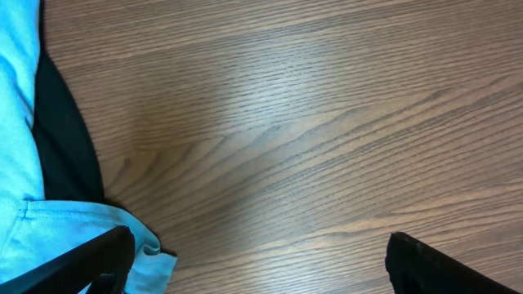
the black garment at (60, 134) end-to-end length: 0.130 meters.
